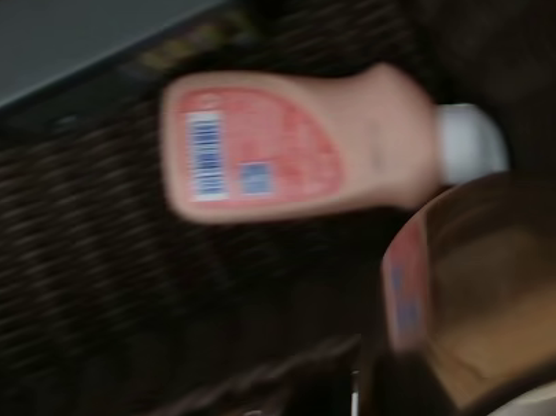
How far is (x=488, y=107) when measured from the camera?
278 millimetres

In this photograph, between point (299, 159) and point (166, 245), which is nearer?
point (299, 159)

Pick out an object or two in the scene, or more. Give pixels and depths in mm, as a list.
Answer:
- pump bottle [92, 22]: 258 mm

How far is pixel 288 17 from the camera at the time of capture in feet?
1.012

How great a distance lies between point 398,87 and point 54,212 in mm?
139

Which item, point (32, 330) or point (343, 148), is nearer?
point (343, 148)

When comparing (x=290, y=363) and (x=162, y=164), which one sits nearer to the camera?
(x=290, y=363)

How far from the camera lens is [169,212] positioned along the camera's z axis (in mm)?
317

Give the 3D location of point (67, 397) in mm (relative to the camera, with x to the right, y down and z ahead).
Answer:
(-69, 62, 287)

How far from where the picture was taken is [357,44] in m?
0.307

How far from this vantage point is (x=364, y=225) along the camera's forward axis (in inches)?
12.13

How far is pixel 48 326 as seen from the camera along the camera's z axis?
325 millimetres

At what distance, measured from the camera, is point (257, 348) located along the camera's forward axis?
10.23 inches

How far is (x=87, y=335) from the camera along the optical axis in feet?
1.057

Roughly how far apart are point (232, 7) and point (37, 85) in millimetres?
64

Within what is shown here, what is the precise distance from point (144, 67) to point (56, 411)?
0.114 metres

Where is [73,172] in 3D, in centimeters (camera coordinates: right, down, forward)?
(-7.6, -1.4, 32.1)

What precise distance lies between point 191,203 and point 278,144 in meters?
0.035
